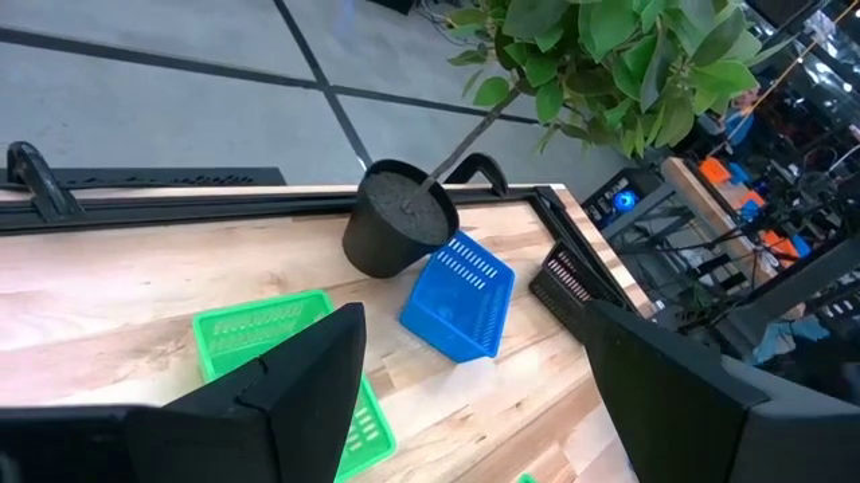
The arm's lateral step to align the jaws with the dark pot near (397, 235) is 0.049 m left.
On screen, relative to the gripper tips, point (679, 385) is lower.
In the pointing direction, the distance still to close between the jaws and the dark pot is 0.323 m.
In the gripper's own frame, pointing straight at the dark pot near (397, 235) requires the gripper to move down.
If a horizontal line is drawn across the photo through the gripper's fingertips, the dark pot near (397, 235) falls above it.
